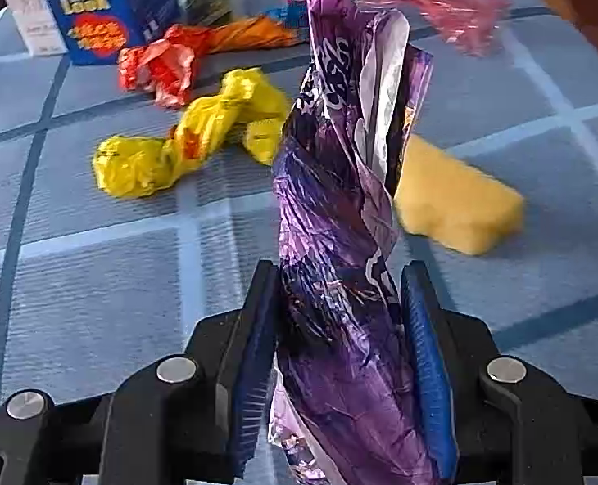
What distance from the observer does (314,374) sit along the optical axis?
107mm

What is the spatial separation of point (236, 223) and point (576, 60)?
22.7cm

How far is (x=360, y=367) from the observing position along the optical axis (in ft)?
0.34

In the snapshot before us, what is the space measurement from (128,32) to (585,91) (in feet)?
0.98

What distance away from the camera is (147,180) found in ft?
0.80

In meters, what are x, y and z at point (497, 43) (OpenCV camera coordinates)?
(0.126, -0.124, 0.285)

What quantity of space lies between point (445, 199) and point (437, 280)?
0.118 feet

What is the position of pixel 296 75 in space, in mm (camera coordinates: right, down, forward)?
(-2, -102, 300)

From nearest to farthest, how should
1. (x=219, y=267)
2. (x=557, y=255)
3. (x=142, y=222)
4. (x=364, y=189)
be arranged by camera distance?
(x=364, y=189)
(x=557, y=255)
(x=219, y=267)
(x=142, y=222)

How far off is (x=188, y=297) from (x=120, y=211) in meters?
0.07

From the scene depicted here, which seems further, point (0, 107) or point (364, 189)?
point (0, 107)

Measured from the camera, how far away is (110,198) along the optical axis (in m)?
0.27

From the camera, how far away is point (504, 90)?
10.36 inches

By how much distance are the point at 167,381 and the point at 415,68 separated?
10.0cm

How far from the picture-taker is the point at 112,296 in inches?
9.04

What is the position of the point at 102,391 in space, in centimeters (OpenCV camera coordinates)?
(-8.5, 6.7, 20.3)

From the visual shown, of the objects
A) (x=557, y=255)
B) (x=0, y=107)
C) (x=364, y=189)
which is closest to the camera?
(x=364, y=189)

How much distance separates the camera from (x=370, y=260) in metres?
0.12

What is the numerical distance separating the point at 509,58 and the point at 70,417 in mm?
295

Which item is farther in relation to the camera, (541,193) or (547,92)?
(547,92)

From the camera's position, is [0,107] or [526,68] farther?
[0,107]

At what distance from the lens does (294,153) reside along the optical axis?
131 mm

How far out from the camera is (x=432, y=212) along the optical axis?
20.5 centimetres
